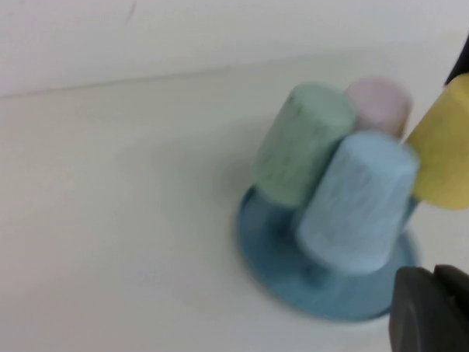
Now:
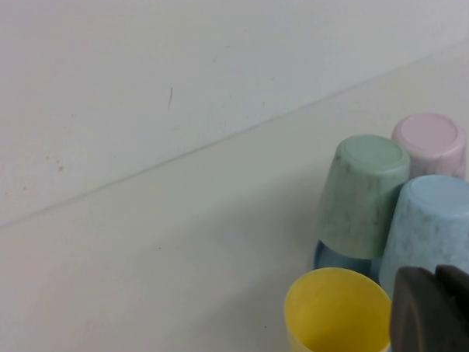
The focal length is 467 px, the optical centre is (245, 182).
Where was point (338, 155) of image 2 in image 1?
[293, 95]
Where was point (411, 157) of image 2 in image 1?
[358, 115]
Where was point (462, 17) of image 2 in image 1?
[421, 19]
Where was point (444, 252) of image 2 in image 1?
[369, 204]
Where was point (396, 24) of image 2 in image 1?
[362, 7]
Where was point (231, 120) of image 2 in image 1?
[186, 59]
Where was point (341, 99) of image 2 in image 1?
[296, 67]
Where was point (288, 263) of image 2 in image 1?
[217, 204]
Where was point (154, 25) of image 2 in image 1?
out of view
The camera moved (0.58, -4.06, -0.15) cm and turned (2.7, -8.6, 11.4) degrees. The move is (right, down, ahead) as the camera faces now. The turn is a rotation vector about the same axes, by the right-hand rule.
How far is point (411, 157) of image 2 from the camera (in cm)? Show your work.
Same point in image 1: (358, 115)
Lens distortion: small
Without the rotation = (358, 115) rotated by (-2.7, 8.6, -11.4) degrees = (420, 106)
Disparity in y = 106 - 157 = -51 px
Pixels from centre = 106 - 182 = -76 px
Depth = (focal length * move down - pixels from centre * move ahead) / disparity = (467 * (-4.06) - (-76) * (-0.15)) / (-51) = (-1896.02 - 11.4) / (-51) = -1907.42 / (-51) = 37.4 cm
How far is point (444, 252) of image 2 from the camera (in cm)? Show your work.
Same point in image 1: (369, 204)
Lens distortion: small
Without the rotation = (369, 204) rotated by (-2.7, 8.6, -11.4) degrees = (452, 194)
Disparity in y = 194 - 252 = -58 px
Pixels from centre = 194 - 182 = 12 px
Depth = (focal length * move down - pixels from centre * move ahead) / disparity = (467 * (-4.06) - 12 * (-0.15)) / (-58) = (-1896.02 - (-1.8)) / (-58) = -1894.22 / (-58) = 32.7 cm
